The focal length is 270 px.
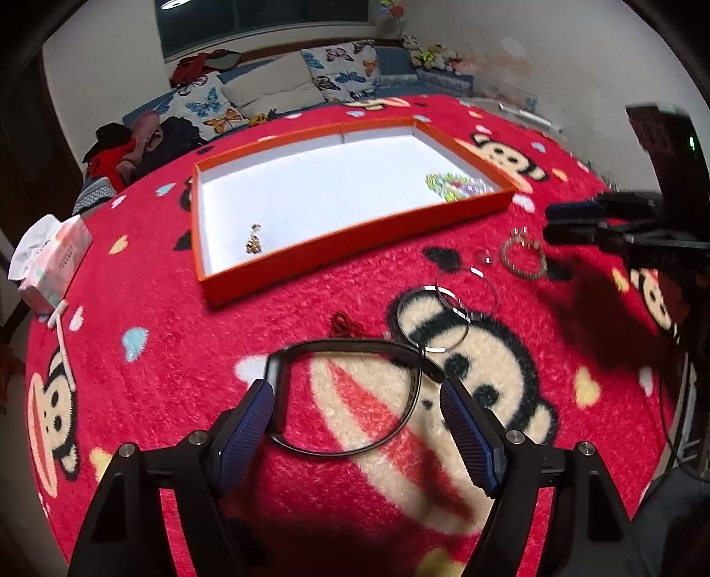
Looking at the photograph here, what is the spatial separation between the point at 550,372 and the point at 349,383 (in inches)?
5.51

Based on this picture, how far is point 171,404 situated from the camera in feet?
0.47

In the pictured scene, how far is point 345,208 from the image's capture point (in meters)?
0.23

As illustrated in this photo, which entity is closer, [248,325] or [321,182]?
[248,325]

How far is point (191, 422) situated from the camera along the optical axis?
13.7 centimetres

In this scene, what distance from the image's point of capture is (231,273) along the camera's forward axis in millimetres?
160

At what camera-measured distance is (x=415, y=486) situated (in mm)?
121

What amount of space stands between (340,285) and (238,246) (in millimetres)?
95

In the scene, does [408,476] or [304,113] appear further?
[304,113]

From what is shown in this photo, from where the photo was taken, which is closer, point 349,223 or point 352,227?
point 352,227

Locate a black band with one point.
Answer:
(346, 394)

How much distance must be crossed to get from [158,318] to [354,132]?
12.08 inches

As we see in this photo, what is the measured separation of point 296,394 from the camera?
0.491 feet

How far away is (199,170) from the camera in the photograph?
9.59 inches

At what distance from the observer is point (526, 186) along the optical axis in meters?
0.28

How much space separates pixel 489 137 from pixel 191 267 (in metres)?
0.47

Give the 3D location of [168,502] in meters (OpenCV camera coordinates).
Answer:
(-0.116, 0.120, 0.107)

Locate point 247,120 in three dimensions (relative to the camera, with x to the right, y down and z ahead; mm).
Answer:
(-640, -1118, 1238)
